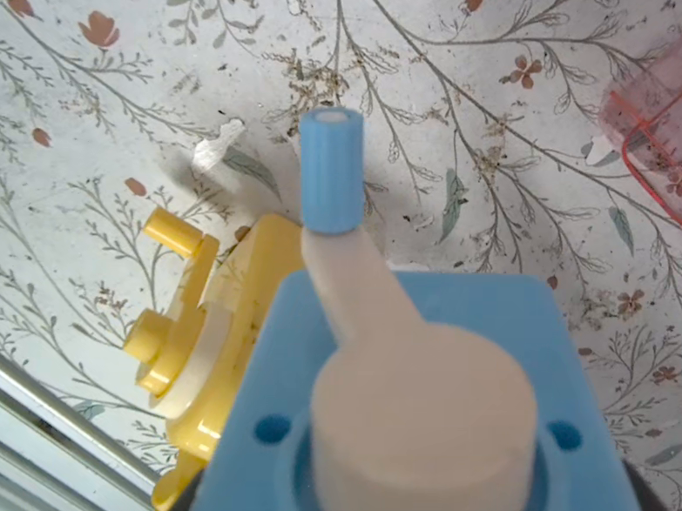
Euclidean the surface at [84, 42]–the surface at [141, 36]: 2.0 cm
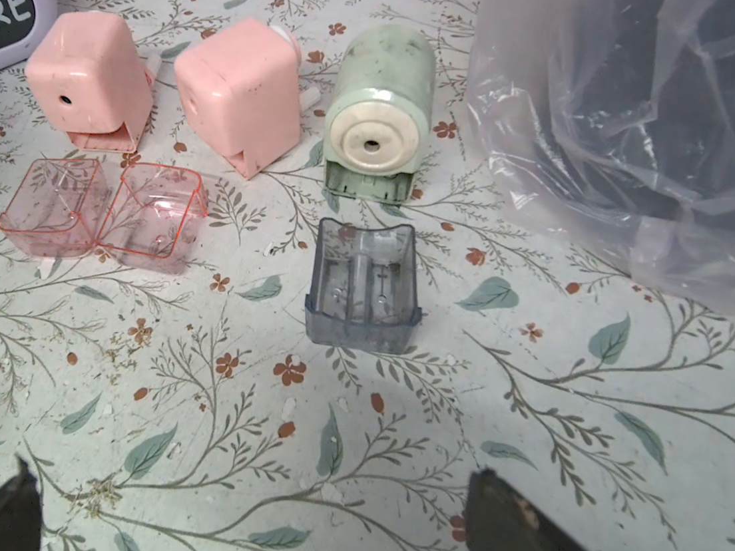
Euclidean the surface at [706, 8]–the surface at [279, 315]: 21.5 cm
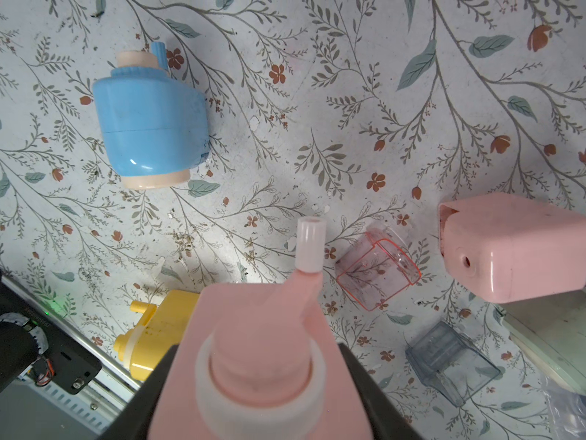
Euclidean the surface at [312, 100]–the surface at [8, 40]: 27.4 cm
